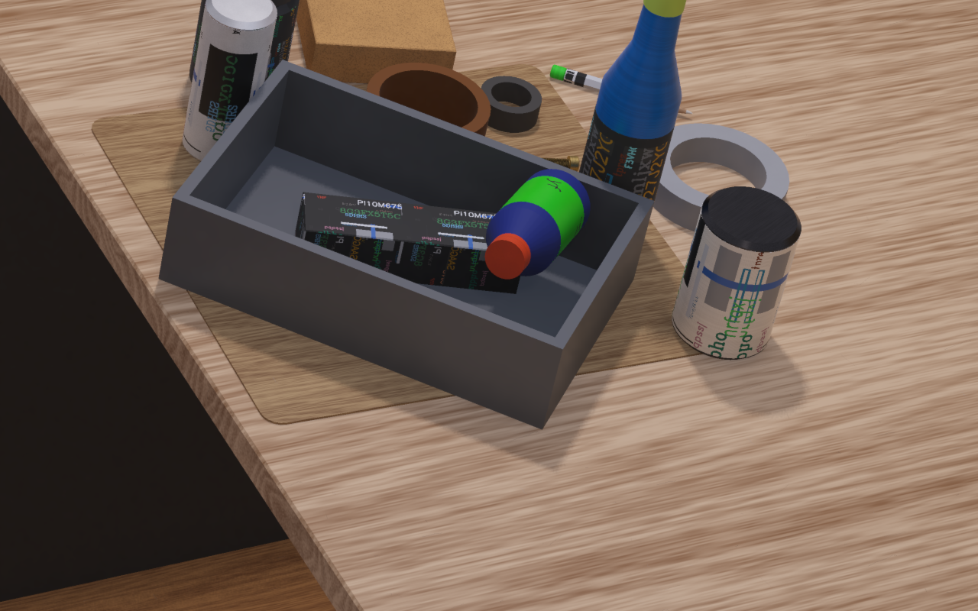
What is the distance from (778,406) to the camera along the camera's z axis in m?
2.901

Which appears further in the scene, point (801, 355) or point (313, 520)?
point (801, 355)

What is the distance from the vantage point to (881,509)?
2.832 metres

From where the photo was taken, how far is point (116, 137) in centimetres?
300.1

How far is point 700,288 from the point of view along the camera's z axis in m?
2.897

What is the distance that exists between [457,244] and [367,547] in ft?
0.978

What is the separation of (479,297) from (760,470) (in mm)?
250

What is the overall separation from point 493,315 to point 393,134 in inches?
9.30

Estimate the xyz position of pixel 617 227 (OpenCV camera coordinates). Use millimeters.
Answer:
(95, -58, 2949)

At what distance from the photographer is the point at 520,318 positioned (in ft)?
9.571

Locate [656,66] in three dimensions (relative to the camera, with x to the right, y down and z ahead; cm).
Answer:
(12.1, -17.3, 289.8)

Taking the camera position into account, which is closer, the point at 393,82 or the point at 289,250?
the point at 289,250

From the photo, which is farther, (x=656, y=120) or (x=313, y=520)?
(x=656, y=120)

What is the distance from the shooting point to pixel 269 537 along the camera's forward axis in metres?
3.944

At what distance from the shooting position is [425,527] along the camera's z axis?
2.729 meters

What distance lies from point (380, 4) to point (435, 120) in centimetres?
20.2

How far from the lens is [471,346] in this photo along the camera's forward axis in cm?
281.0
